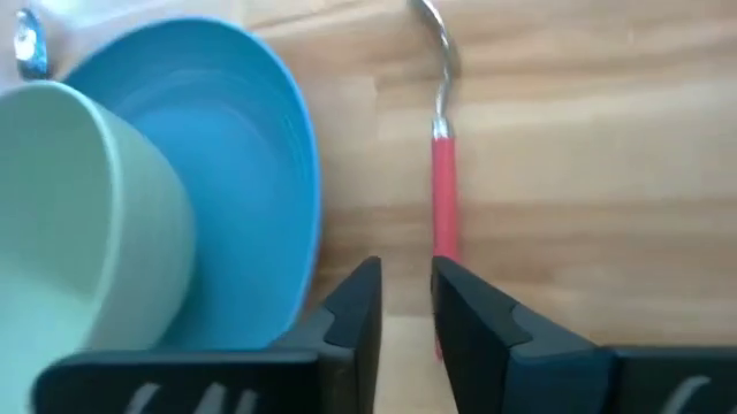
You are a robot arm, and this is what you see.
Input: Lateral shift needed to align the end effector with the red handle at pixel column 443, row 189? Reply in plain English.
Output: The side-to-side move that centers the gripper on the red handle at pixel column 443, row 189 is 0.8 inches to the right.
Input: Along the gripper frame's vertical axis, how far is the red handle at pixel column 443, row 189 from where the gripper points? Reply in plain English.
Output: In the eye-in-hand camera, the up/down gap between the gripper's aim and the red handle at pixel column 443, row 189 is 0.1 inches up.
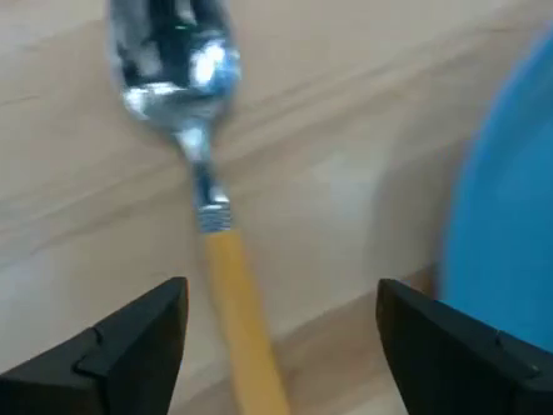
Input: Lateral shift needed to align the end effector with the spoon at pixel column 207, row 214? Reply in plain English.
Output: The side-to-side move that centers the gripper on the spoon at pixel column 207, row 214 is 1.1 inches to the left.
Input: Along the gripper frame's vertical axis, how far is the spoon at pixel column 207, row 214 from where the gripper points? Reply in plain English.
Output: In the eye-in-hand camera, the up/down gap between the gripper's aim and the spoon at pixel column 207, row 214 is 0.3 inches up.
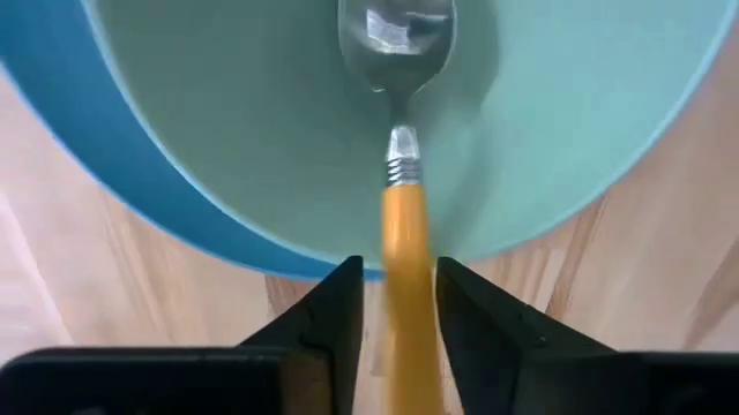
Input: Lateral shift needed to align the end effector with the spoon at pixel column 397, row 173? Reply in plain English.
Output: The side-to-side move that centers the gripper on the spoon at pixel column 397, row 173 is 0.1 inches to the left.
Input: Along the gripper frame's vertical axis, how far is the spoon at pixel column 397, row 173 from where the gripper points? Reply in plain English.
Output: In the eye-in-hand camera, the up/down gap between the gripper's aim and the spoon at pixel column 397, row 173 is 1.0 inches up.
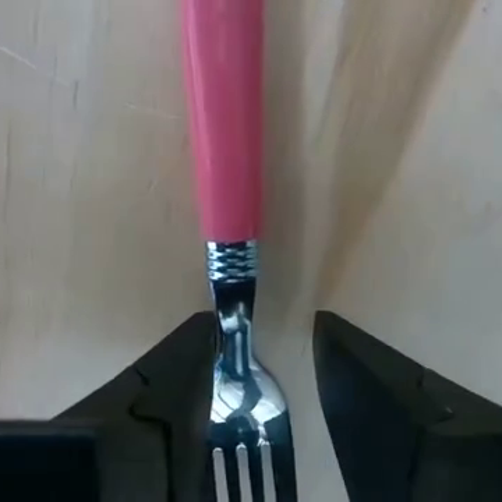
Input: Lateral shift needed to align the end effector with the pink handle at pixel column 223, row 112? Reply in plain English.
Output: The side-to-side move that centers the gripper on the pink handle at pixel column 223, row 112 is 0.4 inches to the left.
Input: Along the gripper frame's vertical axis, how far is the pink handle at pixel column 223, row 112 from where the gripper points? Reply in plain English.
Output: In the eye-in-hand camera, the up/down gap between the gripper's aim and the pink handle at pixel column 223, row 112 is 2.0 inches up.
